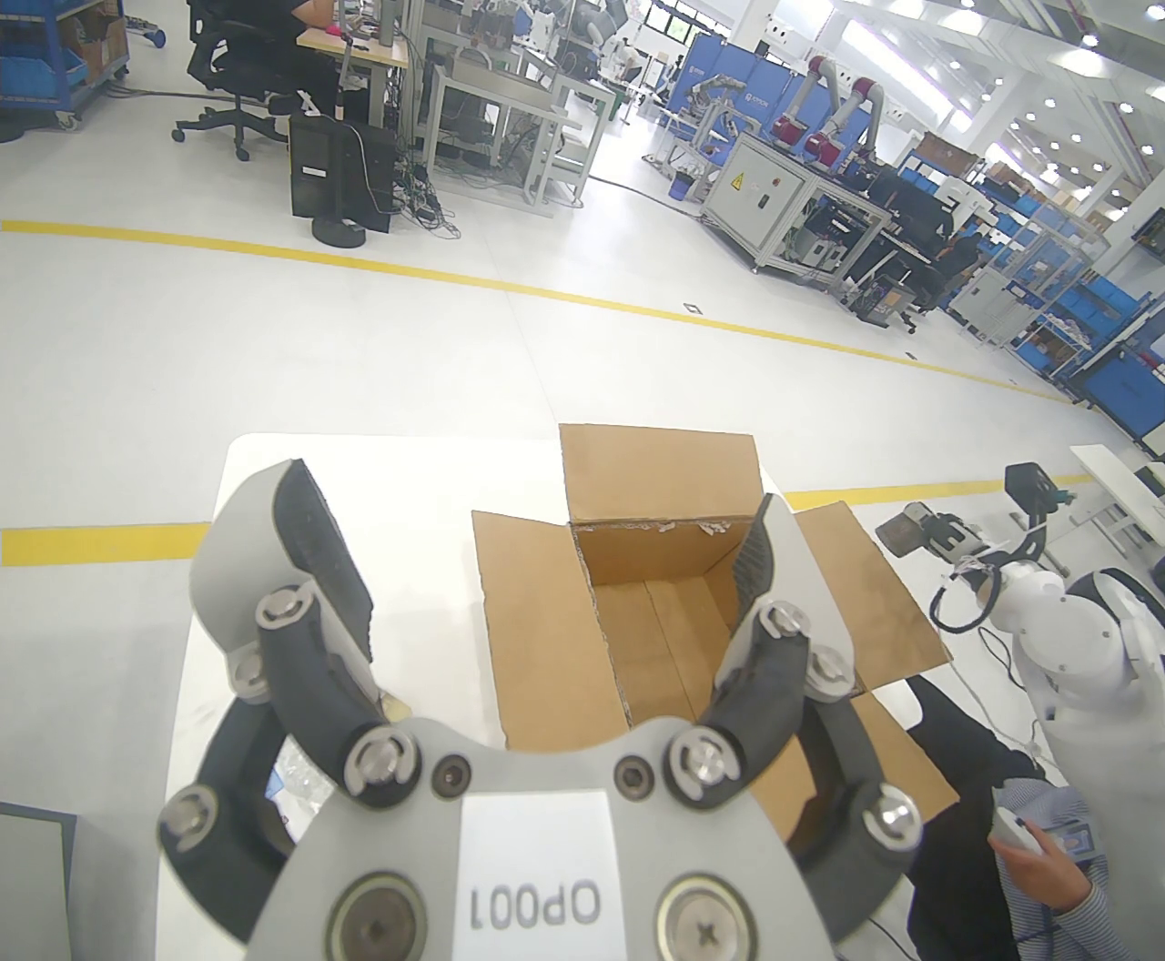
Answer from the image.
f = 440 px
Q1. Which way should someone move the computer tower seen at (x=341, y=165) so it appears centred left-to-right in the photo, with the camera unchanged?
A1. Right

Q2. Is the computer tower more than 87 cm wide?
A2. No

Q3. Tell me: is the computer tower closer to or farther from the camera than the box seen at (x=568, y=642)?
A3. Farther

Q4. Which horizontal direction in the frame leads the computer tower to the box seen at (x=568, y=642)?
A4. Right

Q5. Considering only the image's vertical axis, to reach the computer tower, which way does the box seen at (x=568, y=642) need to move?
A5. Up

